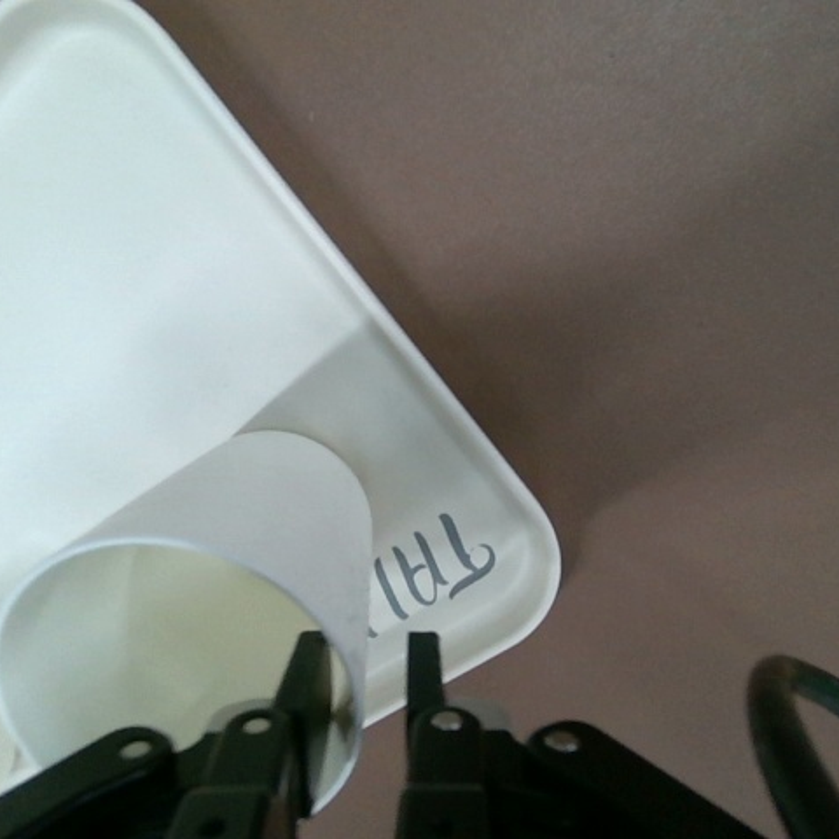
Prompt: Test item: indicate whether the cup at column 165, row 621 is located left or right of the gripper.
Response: Left

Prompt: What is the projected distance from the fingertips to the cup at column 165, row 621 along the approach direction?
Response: 0.022 m

